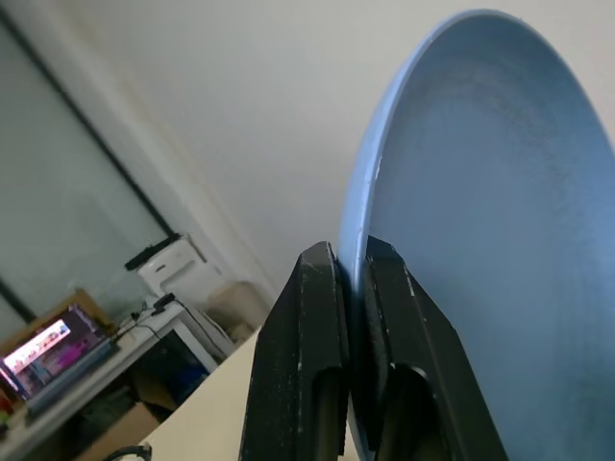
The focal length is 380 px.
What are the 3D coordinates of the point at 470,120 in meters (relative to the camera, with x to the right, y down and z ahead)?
(0.065, -0.042, 0.146)

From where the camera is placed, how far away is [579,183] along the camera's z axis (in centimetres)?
18.3

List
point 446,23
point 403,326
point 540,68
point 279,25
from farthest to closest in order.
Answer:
point 279,25 → point 540,68 → point 446,23 → point 403,326

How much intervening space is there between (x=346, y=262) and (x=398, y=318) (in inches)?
0.67

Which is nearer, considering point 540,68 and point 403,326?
point 403,326

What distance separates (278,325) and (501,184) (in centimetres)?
13.5

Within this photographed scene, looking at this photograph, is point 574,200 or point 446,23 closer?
point 446,23

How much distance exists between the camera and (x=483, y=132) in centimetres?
15.2

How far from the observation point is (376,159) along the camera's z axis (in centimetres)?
8.2

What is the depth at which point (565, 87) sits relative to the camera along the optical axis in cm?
16.4

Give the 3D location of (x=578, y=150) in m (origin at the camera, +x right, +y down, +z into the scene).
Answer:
(0.132, -0.038, 0.179)

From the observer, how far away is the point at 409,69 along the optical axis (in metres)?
0.094

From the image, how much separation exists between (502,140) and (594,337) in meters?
0.101

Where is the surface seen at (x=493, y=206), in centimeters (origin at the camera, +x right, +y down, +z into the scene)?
(7.9, -0.9, 15.7)

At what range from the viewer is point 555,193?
0.595ft

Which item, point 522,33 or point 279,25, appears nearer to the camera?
point 522,33

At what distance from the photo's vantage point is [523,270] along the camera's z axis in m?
0.168

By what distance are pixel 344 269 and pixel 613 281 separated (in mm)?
172

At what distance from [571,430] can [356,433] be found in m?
0.133

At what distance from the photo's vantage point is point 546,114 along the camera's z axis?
170 millimetres

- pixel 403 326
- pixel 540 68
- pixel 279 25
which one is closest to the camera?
pixel 403 326

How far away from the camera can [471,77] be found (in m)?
0.138

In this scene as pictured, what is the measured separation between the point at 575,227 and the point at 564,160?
33 mm
